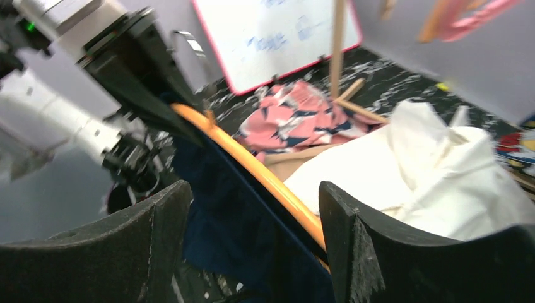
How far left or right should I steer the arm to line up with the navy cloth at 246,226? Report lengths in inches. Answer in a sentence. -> Lining my fingers up with the navy cloth takes a sideways move of 0.7 inches to the left.
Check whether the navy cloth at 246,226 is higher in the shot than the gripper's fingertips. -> No.
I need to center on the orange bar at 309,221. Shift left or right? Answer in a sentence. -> Horizontally, the orange bar at 309,221 is offset from the gripper to the right.
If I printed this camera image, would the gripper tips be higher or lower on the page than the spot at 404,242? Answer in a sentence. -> The gripper tips are higher in the camera image.
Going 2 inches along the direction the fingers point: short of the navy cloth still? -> yes
